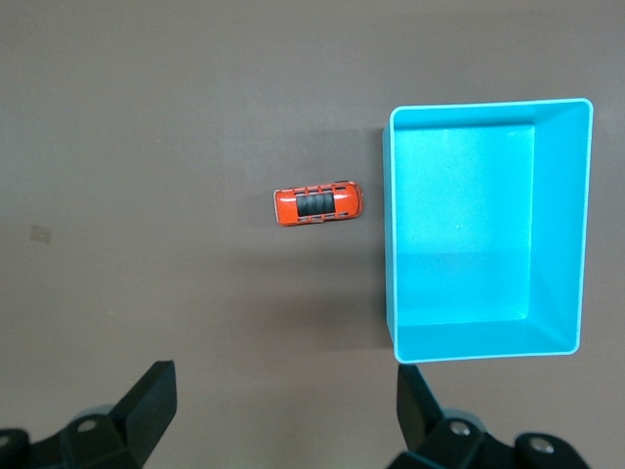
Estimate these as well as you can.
width of the bus @ 317,204? Answer in a sentence.
A grasp on the bus @ 317,204 requires a jaw opening of about 5.0 centimetres.
how far away is the empty box @ 489,106 from the camera in this shot
Answer in a sentence.
Looking through the camera, the empty box @ 489,106 is about 43.4 centimetres away.
Can u tell how long the bus @ 317,204 is
Answer in a sentence.
Judging from the image, the bus @ 317,204 is about 12.0 centimetres long.
